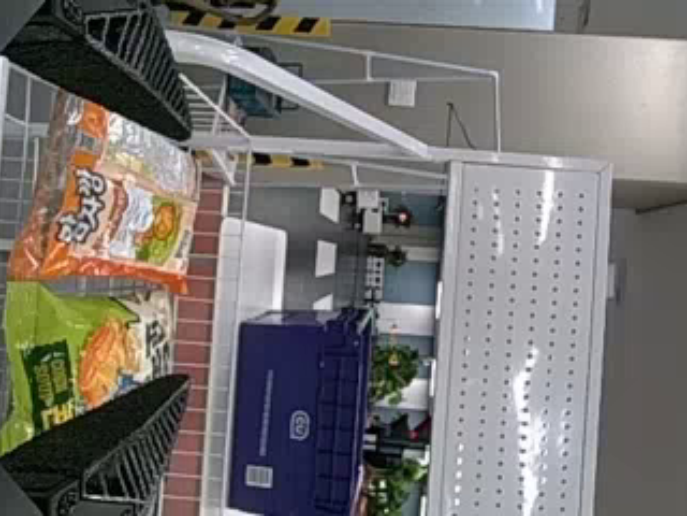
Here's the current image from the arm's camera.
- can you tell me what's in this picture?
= a sideways view of two snack bags in a white wire rack between black gripper fingers, with a dark blue crate, some plants and a white perforated panel beyond.
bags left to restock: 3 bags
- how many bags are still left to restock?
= there are 3 bags left to restock.
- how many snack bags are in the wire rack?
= two bags
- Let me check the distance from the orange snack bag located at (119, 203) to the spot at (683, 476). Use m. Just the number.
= 2.8
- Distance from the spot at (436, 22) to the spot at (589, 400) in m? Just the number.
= 2.2
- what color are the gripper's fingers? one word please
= black
